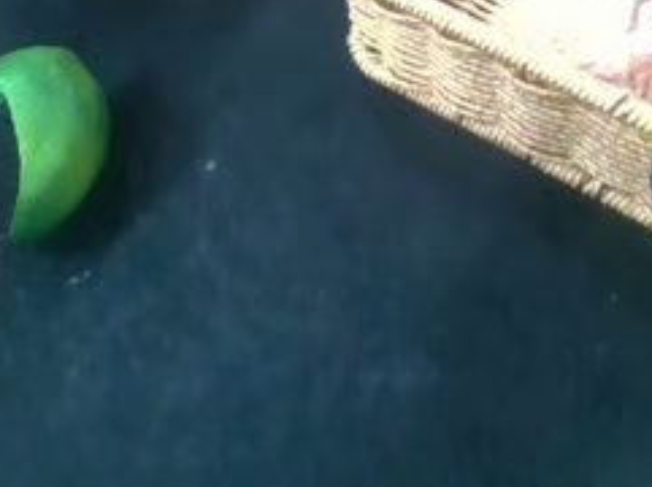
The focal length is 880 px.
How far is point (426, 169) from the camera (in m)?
0.355
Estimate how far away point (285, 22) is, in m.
0.409
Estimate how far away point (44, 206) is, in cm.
35.1
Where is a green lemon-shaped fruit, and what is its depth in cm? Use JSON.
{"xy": [50, 90], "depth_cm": 34.9}
